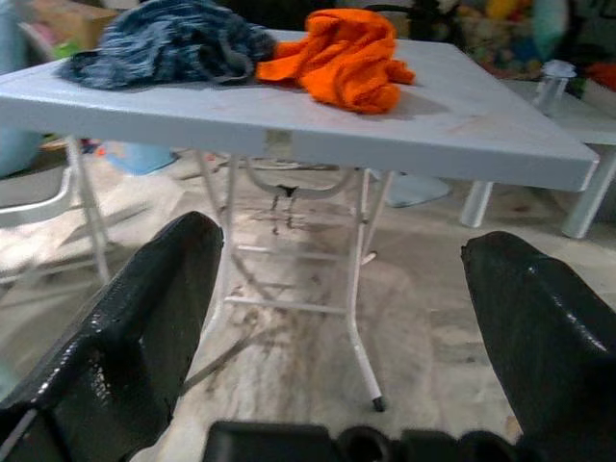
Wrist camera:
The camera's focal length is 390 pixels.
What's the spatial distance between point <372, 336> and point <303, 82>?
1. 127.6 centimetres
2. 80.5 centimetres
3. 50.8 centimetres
2.
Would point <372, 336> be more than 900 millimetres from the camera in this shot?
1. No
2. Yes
2.
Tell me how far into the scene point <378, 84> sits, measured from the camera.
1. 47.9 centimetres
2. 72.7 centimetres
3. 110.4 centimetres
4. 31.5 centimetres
1.
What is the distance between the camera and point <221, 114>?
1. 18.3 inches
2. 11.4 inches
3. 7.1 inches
1.
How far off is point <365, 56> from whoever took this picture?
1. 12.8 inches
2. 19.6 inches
2.
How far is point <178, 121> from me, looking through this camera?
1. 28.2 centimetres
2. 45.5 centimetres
2.
